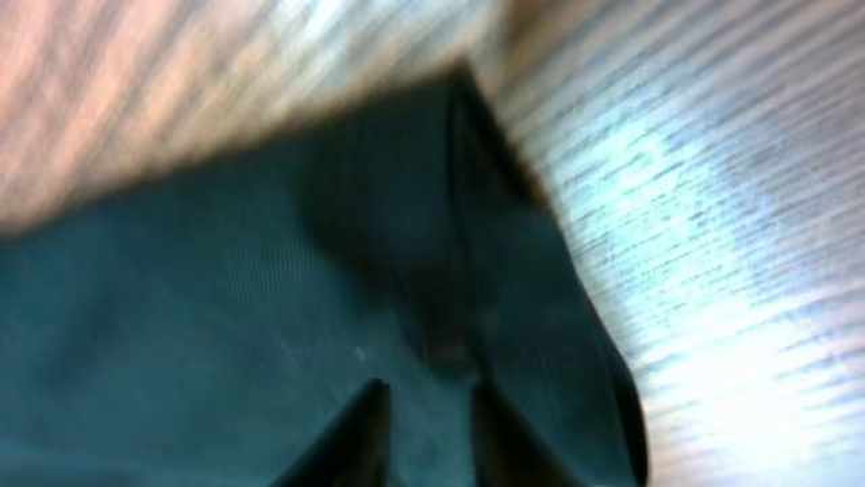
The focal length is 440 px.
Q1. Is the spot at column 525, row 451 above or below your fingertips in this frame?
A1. below

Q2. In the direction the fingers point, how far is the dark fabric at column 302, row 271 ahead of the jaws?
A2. roughly 2.4 centimeters

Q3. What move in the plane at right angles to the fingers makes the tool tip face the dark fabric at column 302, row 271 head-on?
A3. left by 3.1 centimeters and up by 1.9 centimeters

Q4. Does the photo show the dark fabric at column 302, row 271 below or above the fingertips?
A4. above

